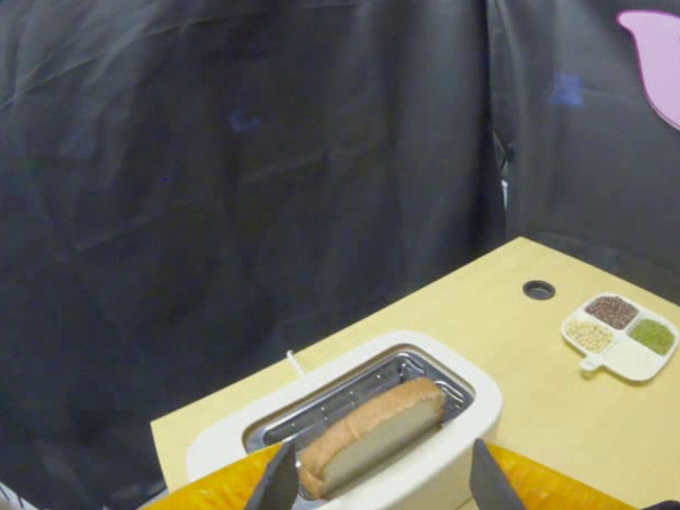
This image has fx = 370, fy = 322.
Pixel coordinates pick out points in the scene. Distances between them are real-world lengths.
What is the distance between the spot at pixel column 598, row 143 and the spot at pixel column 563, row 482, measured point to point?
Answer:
Looks like 70.7 centimeters.
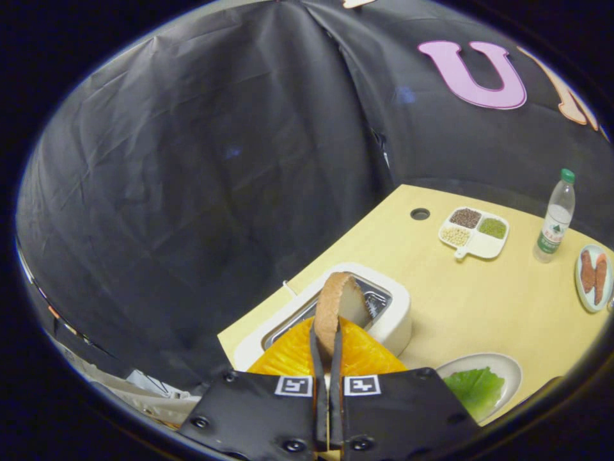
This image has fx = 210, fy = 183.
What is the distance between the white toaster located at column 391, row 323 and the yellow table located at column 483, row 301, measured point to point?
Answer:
Looks like 25.3 centimeters.
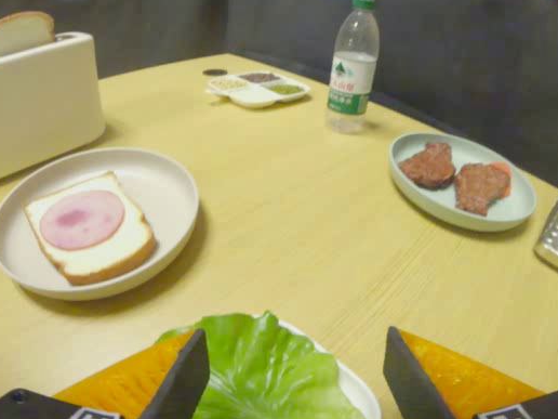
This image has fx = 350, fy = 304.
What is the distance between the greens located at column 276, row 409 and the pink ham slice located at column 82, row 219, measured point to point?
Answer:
Looks like 24.1 centimeters.
